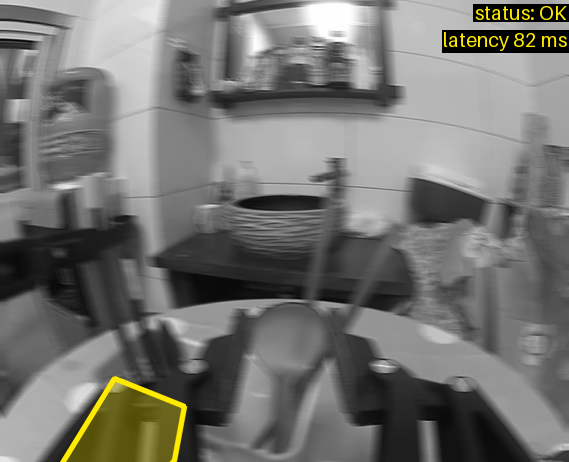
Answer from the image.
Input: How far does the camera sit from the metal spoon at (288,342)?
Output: 11.4 cm from the camera.
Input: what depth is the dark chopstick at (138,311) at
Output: It's roughly 17.9 cm from the lens.
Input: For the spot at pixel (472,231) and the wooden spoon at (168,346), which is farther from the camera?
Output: That's the spot at pixel (472,231).
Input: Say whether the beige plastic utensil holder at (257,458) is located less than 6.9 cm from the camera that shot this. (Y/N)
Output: N
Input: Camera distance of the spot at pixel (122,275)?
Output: Approximately 84.8 cm.
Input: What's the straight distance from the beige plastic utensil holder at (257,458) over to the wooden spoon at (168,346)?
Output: ~10.6 cm
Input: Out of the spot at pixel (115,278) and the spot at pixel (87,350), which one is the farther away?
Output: My answer is the spot at pixel (115,278).
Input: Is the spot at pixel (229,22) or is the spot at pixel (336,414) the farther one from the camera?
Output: The spot at pixel (229,22).
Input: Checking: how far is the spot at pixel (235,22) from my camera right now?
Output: Approximately 94.4 cm.
